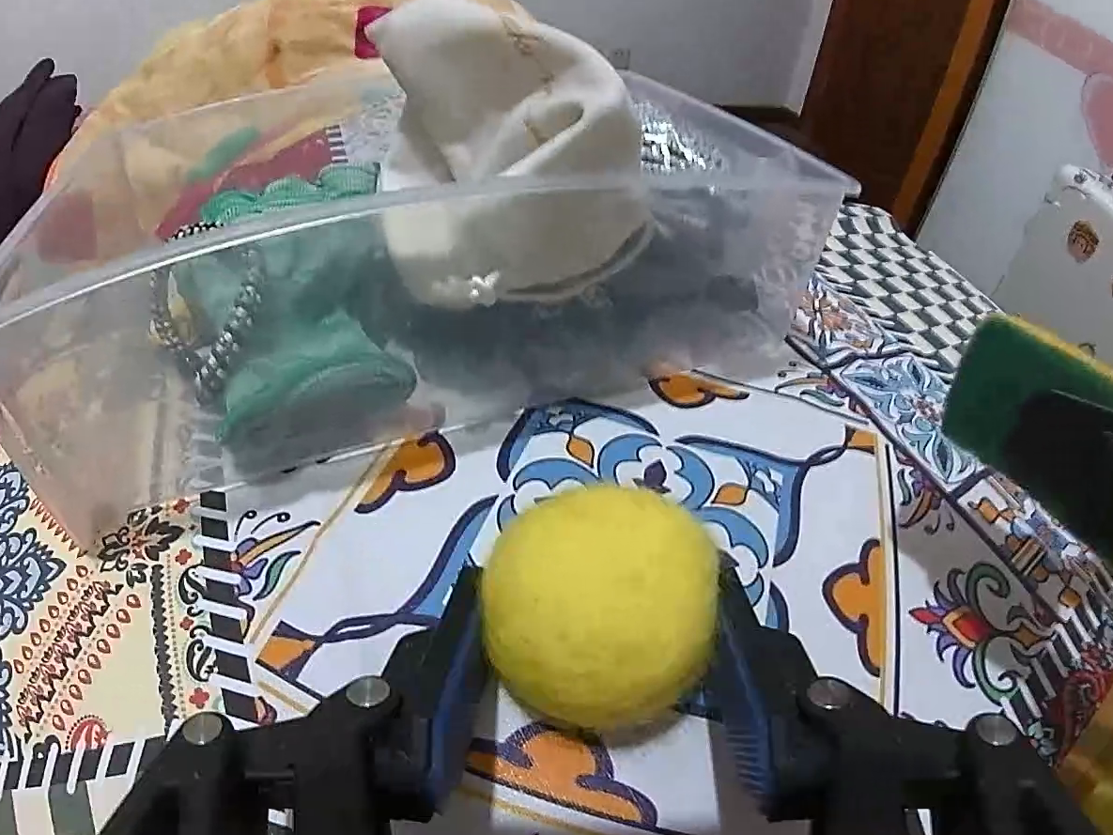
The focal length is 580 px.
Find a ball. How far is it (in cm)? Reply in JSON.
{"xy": [602, 584], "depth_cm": 9.9}
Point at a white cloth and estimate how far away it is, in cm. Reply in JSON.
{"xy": [503, 97], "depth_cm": 13.6}
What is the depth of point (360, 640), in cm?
11.7
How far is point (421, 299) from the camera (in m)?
0.13
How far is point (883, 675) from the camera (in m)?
0.12
